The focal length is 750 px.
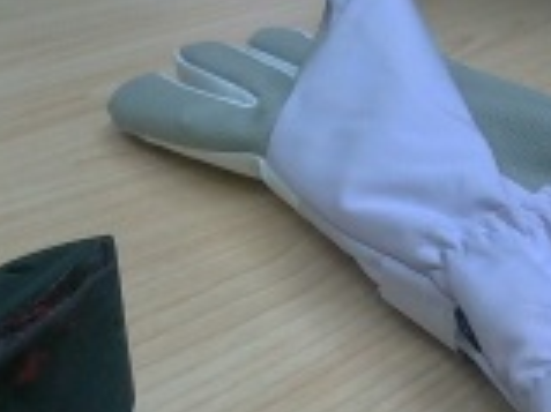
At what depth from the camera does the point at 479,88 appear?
0.813 ft

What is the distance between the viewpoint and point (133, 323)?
20.9cm

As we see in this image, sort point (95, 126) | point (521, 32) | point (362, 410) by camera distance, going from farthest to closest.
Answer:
point (521, 32) → point (95, 126) → point (362, 410)

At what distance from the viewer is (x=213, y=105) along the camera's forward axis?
0.265 m

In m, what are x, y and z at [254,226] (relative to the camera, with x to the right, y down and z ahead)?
(-0.005, 0.007, 0.243)

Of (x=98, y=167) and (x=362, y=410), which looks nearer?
(x=362, y=410)

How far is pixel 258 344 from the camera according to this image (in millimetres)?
195

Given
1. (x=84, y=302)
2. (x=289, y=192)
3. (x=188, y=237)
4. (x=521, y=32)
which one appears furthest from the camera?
(x=521, y=32)

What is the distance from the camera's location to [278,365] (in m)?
0.188

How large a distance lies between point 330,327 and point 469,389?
1.65 inches

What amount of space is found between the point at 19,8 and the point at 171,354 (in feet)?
1.069

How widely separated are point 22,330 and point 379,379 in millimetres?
119

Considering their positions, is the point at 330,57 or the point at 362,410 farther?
the point at 330,57

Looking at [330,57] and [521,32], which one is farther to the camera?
[521,32]

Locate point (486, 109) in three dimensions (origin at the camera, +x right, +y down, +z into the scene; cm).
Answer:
(6.7, -3.1, 23.3)

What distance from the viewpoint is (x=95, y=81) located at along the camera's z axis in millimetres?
359

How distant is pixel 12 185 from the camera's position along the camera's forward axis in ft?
0.932

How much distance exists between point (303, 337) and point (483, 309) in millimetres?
60

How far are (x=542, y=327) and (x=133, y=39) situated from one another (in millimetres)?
308

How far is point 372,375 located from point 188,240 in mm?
83

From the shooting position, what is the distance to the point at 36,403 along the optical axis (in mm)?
75

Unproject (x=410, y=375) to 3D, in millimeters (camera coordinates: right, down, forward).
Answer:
(33, 41, 178)

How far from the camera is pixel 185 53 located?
31.5 centimetres
